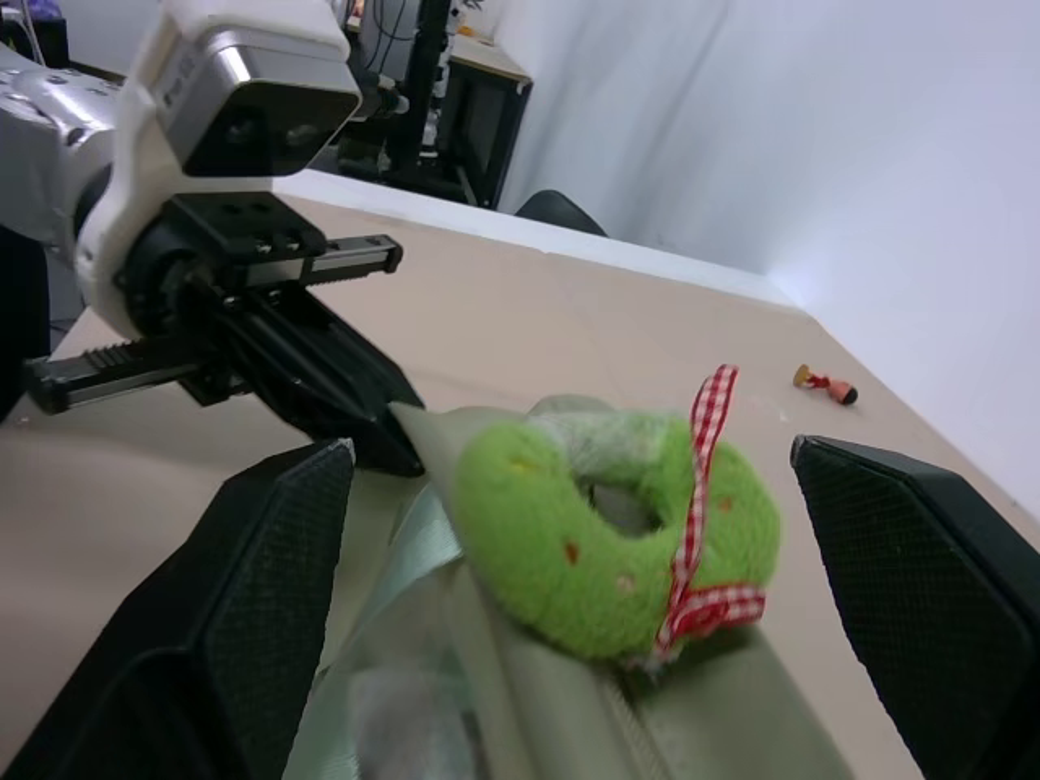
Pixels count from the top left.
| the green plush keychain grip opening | 0.058m |
